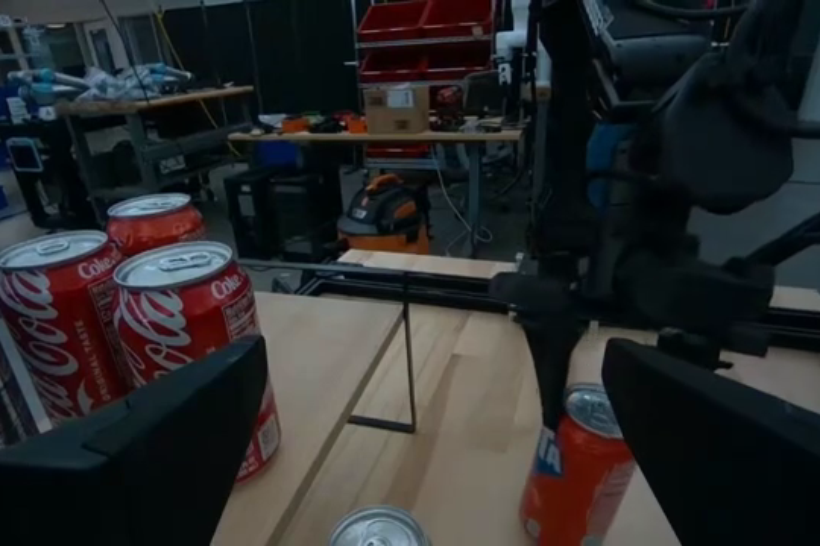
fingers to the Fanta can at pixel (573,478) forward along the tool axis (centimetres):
17
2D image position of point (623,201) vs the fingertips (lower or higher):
higher
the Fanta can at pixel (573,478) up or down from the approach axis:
down
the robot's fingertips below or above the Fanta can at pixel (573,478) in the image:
above
